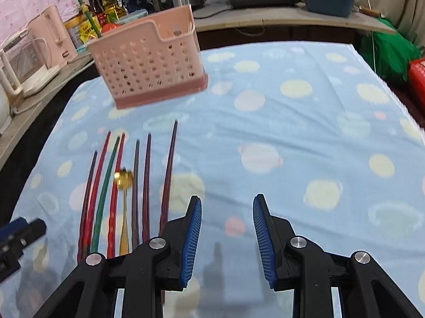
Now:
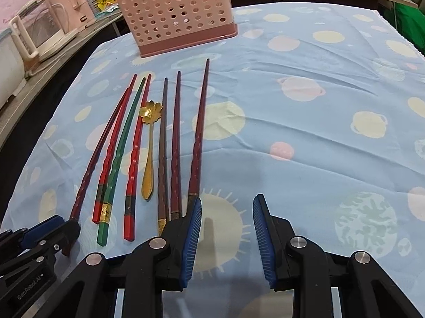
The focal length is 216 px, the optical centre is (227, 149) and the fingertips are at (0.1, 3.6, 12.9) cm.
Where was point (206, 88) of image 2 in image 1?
[172, 156]
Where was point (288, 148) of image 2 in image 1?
[240, 224]
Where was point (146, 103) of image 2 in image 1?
[119, 169]
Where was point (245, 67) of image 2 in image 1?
[209, 132]
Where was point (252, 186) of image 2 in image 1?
[208, 258]
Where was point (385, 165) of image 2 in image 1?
[333, 236]
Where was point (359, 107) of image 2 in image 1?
[315, 175]
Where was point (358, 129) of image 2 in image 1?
[310, 201]
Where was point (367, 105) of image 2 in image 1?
[324, 172]
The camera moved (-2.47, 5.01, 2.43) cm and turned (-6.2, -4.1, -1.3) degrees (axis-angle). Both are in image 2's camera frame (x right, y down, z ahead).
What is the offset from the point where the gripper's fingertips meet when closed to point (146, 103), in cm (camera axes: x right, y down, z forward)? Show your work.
In image 1: (119, 169)
Lens distortion: too large to triangulate
Depth ≈ 23.0 cm
Right of the camera ≈ -9.2 cm
Down from the camera ≈ -5.3 cm
From the fingertips = (right, down, depth) - fingertips = (-9.2, -5.3, 23.0) - (0.1, 3.6, 12.9) = (-9.3, -8.9, 10.1) cm
Between the fingers? no
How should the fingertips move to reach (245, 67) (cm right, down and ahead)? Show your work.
In image 1: (209, 132)
Lens distortion: too large to triangulate
Depth ≈ 25.7 cm
Right of the camera ≈ 2.3 cm
Down from the camera ≈ -10.5 cm
From the fingertips = (right, down, depth) - fingertips = (2.3, -10.5, 25.7) - (0.1, 3.6, 12.9) = (2.2, -14.1, 12.8) cm
Between the fingers? no
